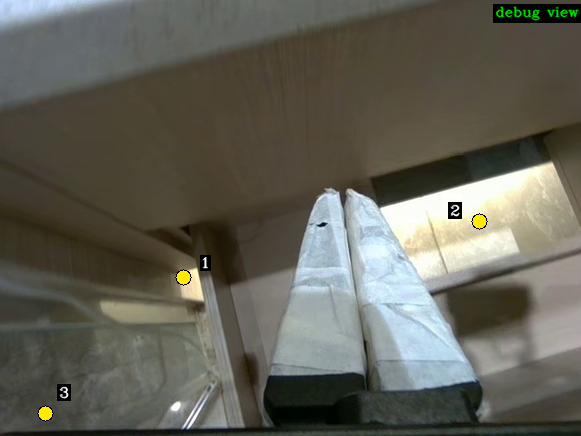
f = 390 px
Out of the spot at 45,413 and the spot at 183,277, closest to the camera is the spot at 183,277.
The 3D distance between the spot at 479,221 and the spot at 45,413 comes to 93.5 centimetres.
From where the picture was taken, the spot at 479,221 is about 69.1 centimetres away.
